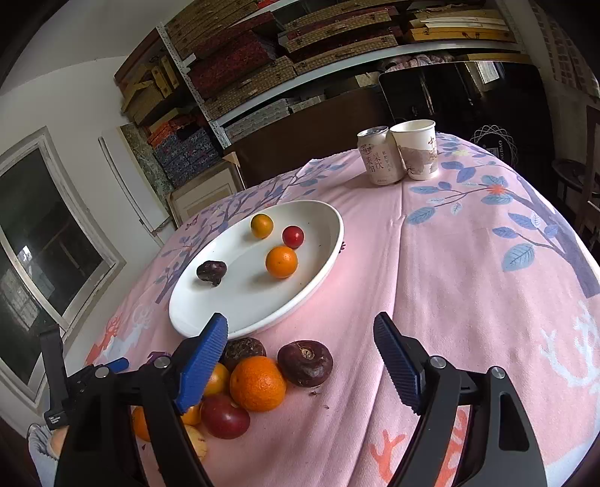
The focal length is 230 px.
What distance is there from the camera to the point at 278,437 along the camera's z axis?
0.133 m

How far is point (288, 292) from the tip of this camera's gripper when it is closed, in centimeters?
11.7

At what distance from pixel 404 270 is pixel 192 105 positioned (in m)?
1.917

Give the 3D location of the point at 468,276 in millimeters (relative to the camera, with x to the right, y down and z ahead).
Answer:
(141, 18, 159)

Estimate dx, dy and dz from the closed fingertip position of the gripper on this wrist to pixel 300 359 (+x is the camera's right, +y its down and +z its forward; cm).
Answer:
(-0.2, 3.8, 2.4)

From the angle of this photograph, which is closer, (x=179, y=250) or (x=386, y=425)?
(x=386, y=425)

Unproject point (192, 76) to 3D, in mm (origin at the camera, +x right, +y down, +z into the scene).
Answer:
(-585, -955, 853)

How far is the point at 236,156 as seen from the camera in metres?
1.185

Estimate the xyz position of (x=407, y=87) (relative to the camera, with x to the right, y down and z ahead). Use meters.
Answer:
(0.451, -0.718, 0.722)

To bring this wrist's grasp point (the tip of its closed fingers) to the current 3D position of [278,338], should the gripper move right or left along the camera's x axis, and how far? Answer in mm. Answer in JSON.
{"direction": "left", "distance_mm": 23}

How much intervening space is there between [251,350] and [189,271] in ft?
0.694

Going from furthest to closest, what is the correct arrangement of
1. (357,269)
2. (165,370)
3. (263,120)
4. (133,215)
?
(133,215), (263,120), (357,269), (165,370)

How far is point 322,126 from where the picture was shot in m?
1.014

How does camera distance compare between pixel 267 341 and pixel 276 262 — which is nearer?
pixel 267 341

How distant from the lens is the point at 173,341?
0.898 feet

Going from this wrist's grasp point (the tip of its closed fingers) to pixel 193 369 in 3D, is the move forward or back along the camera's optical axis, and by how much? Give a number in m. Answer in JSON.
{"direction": "back", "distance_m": 0.058}

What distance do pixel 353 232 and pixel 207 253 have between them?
242mm

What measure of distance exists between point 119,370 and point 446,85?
134.4 cm

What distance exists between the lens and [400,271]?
20.6 centimetres

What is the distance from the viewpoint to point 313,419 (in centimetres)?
13.6

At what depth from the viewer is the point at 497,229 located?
168mm

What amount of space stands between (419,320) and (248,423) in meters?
0.156

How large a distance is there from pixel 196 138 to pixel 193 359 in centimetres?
155.9

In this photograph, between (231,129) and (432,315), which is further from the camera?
(231,129)

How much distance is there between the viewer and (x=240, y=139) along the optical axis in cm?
114.9

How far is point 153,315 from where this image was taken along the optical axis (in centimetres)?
35.7

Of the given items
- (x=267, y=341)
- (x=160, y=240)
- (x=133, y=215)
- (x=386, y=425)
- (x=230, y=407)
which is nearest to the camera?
(x=386, y=425)
